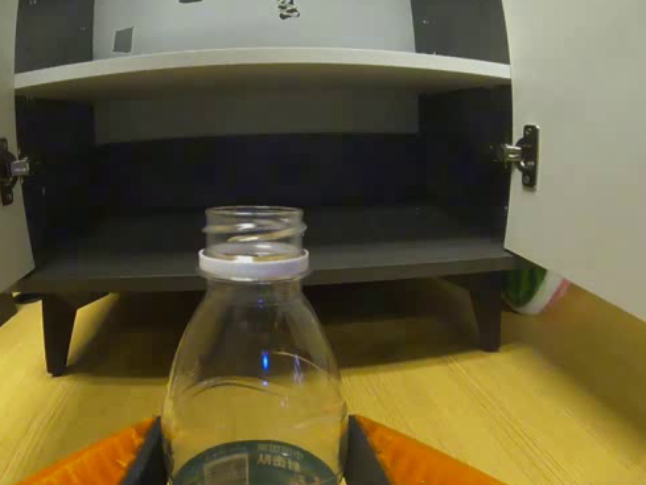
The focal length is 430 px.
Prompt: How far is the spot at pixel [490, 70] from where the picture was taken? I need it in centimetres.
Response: 34

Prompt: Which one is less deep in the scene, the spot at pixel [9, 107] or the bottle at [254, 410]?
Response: bottle at [254, 410]

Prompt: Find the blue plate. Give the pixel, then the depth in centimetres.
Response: Blue plate not found.

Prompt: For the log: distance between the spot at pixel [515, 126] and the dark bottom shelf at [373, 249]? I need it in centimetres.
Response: 19

